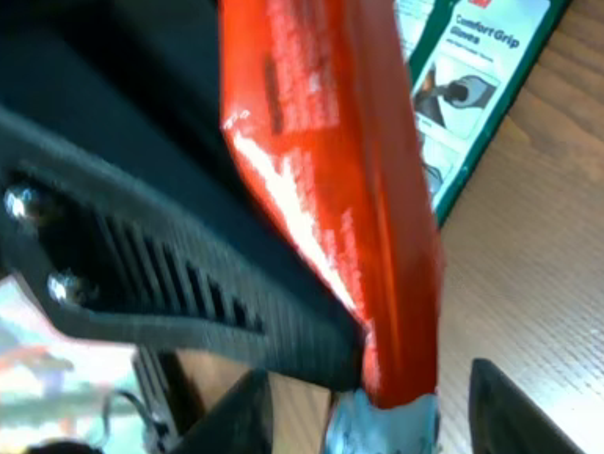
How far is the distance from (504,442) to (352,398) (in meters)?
0.02

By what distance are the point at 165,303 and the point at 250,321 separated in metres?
0.02

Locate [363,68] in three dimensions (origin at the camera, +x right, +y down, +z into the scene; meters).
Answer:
(0.008, -0.022, 0.069)

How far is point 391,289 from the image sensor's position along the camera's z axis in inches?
2.74

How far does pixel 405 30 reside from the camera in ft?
1.12

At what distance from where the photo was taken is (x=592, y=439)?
0.722 feet

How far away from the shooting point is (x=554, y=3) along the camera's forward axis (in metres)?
0.26

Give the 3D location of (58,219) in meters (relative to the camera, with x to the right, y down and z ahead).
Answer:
(-0.042, -0.001, 0.093)

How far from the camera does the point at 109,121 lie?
7.8 centimetres

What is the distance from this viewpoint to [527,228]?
0.26 m

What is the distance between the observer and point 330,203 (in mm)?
69

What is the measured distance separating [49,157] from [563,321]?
23.7 cm

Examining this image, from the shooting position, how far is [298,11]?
0.225 ft

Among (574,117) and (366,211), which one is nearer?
(366,211)

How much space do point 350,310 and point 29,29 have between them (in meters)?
0.07

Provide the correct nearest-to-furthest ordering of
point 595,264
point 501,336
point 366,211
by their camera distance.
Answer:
point 366,211 → point 595,264 → point 501,336

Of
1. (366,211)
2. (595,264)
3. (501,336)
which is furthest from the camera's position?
(501,336)

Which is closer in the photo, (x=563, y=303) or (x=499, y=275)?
(x=563, y=303)

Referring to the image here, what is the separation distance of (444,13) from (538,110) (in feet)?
0.32

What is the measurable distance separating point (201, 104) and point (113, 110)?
0.01 meters

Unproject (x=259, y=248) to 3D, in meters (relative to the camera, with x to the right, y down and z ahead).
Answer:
(-0.006, 0.003, 0.072)

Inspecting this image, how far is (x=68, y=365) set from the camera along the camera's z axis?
1060 mm

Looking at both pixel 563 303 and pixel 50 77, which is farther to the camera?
pixel 563 303
